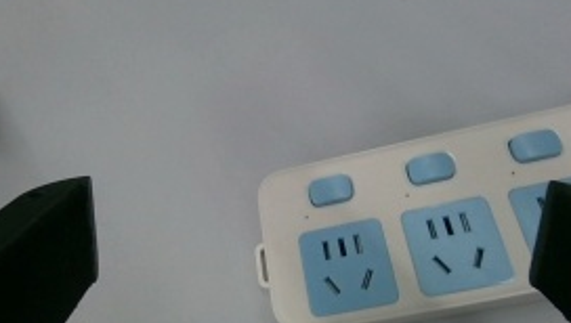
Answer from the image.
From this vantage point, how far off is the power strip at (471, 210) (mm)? 181 mm or so.
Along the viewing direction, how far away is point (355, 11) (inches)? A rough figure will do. 11 in from the camera.
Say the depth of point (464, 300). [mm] It's about 168 mm away.
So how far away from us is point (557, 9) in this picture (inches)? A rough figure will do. Somewhere near 10 in.
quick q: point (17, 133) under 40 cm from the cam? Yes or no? Yes.
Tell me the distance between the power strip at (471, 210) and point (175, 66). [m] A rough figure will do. Approximately 0.19 m.
